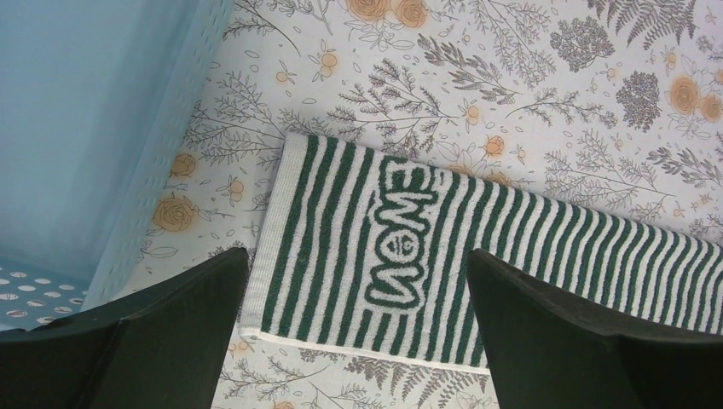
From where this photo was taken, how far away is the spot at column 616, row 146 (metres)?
approx. 0.378m
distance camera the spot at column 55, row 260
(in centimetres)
approx. 26.9cm
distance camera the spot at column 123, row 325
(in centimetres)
approx. 7.3cm
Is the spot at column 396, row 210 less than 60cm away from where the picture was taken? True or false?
true
